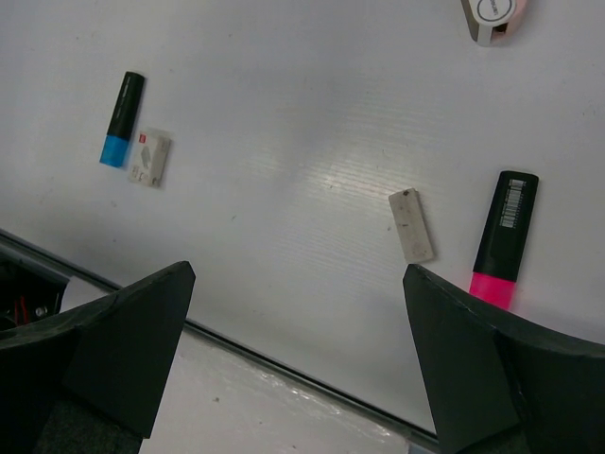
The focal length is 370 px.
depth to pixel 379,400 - 11.3 in.
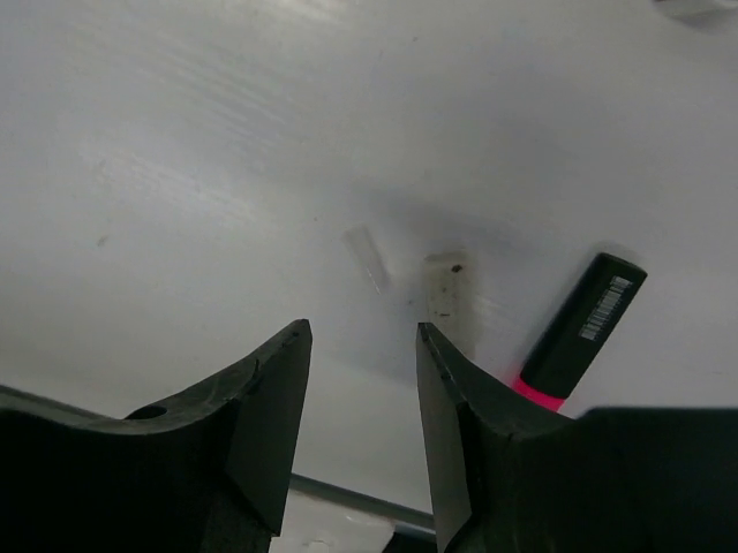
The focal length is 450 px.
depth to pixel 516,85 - 6.8 in.
